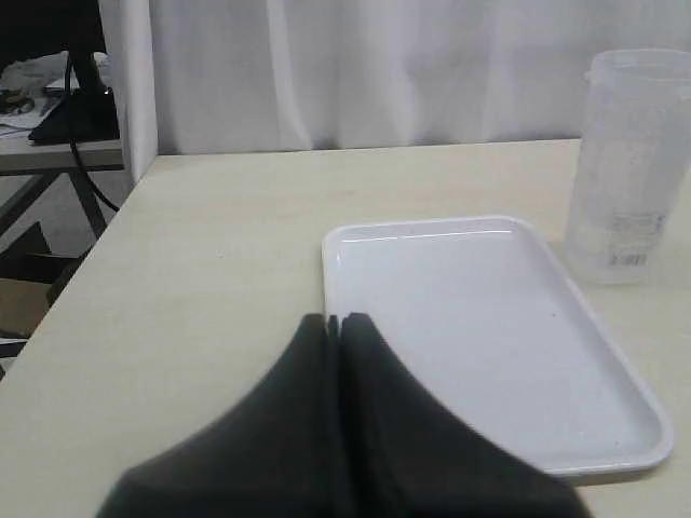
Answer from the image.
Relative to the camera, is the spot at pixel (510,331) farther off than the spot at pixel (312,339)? Yes
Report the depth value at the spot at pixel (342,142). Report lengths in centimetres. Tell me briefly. Around 68.2 centimetres.
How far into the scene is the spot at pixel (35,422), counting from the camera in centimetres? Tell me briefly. Estimated at 33.7 centimetres.
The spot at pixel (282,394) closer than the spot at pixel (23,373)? Yes
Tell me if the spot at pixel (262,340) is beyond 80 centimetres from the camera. No
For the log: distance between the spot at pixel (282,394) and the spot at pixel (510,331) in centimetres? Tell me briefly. Looks like 33.6 centimetres.
